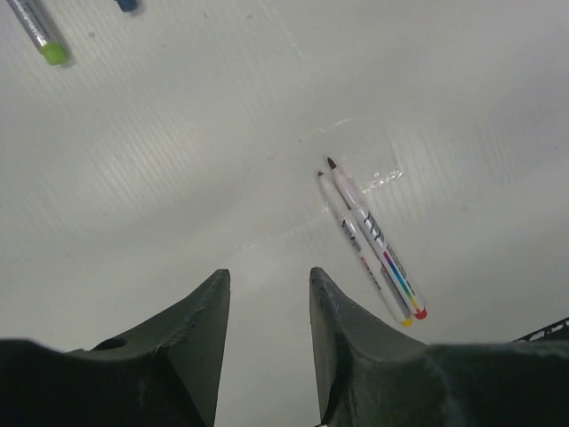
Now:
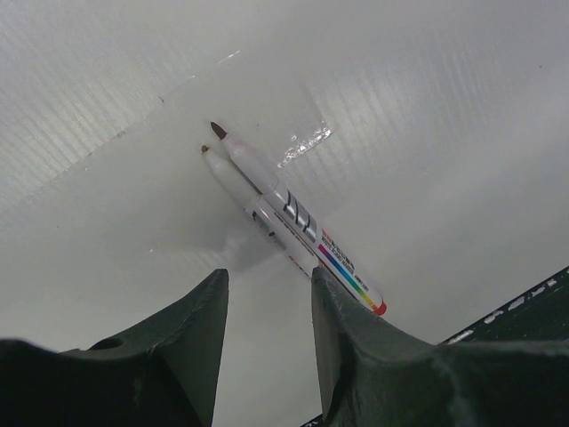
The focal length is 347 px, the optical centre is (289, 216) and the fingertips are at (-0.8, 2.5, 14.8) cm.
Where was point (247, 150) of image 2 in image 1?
[346, 178]
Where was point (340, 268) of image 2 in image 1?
[396, 272]
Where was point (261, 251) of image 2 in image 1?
[343, 250]
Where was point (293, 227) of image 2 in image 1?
[368, 235]
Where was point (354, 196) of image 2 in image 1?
[412, 221]
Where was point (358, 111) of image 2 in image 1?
[422, 163]
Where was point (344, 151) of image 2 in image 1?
[409, 188]
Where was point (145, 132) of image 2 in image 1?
[285, 158]
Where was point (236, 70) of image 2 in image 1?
[348, 128]
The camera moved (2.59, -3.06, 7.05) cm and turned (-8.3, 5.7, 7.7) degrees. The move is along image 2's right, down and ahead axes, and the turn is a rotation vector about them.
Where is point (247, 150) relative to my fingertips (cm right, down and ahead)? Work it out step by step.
Same point in image 1: (346, 178)
Lens distortion: small
Corrected for the turn = (346, 178) rotated by (8.3, -5.7, -7.7) degrees = (303, 122)
Disparity in x = 303 - 247 = 56 px
Pixels from centre = 303 - 289 = 14 px
Depth = (focal length · move right - pixels from centre · move ahead) / disparity = (347 · 2.59 - 14 · 7.05) / 56 = (898.73 - 98.7) / 56 = 800.03 / 56 = 14.3 cm
Right of the camera = (x - centre x) · depth / focal length = (247 - 289) · 14.3 / 347 = -1.7 cm
Down from the camera = (y - centre y) · depth / focal length = (150 - 216) · 14.3 / 347 = -2.7 cm
From the fingertips = (right, down, depth) - fingertips = (-1.7, -2.7, 14.3) - (-0.8, 2.5, 14.8) = (-0.9, -5.2, -0.5) cm
If I closed now, would that point be between the fingertips? no
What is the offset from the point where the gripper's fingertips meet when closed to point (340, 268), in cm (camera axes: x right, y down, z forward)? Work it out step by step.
Same point in image 1: (396, 272)
Lens distortion: small
Corrected for the turn = (396, 272) rotated by (8.3, -5.7, -7.7) degrees = (361, 209)
Disparity in y = 209 - 268 = -59 px
Pixels from centre = 209 - 216 = -7 px
Depth = (focal length · move down - pixels from centre · move ahead) / disparity = (347 · (-3.06) - (-7) · 7.05) / (-59) = (-1061.82 - (-49.35)) / (-59) = -1012.47 / (-59) = 17.2 cm
Right of the camera = (x - centre x) · depth / focal length = (340 - 289) · 17.2 / 347 = 2.5 cm
Down from the camera = (y - centre y) · depth / focal length = (268 - 216) · 17.2 / 347 = 2.6 cm
From the fingertips = (right, down, depth) - fingertips = (2.5, 2.6, 17.2) - (-0.8, 2.5, 14.8) = (3.3, 0.1, 2.4) cm
If I closed now, would that point be between the fingertips? maybe
